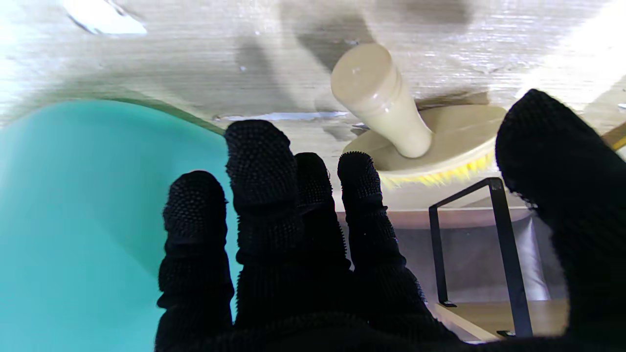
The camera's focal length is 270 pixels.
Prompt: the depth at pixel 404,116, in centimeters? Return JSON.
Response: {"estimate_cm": 10.0}

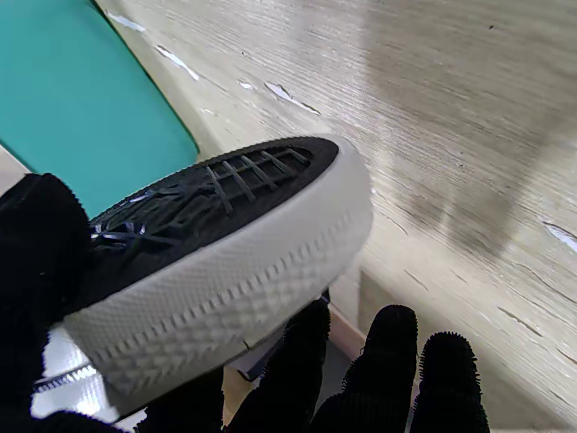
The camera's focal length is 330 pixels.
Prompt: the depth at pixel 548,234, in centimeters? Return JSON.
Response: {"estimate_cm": 11.9}

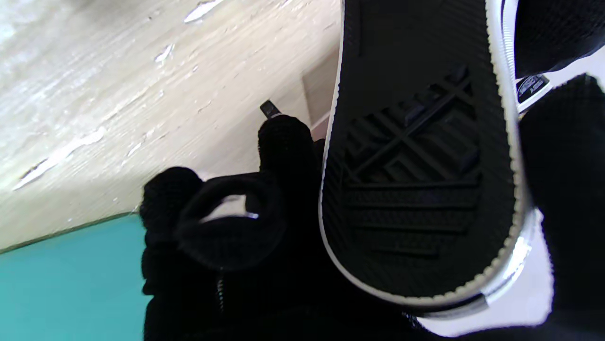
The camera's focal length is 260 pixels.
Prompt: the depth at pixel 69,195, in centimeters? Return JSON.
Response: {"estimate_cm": 18.7}

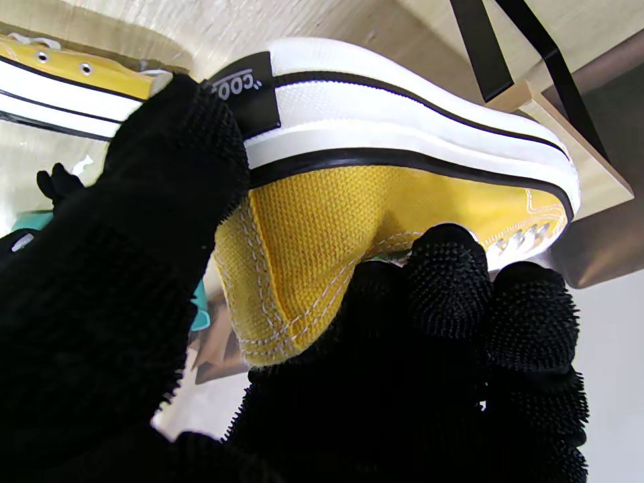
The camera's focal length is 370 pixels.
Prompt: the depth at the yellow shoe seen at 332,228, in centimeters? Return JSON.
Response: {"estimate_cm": 10.0}

